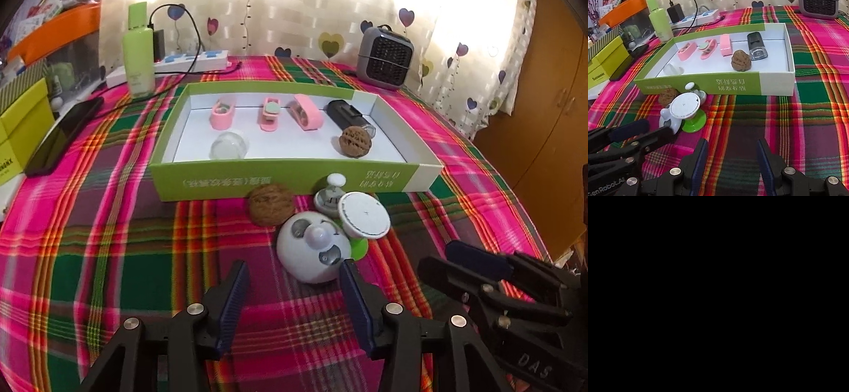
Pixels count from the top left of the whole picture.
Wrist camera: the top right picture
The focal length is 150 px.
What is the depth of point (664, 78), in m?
0.186
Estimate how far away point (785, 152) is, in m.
0.125
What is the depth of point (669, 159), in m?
0.146
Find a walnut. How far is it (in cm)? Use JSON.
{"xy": [741, 60], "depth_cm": 19.2}
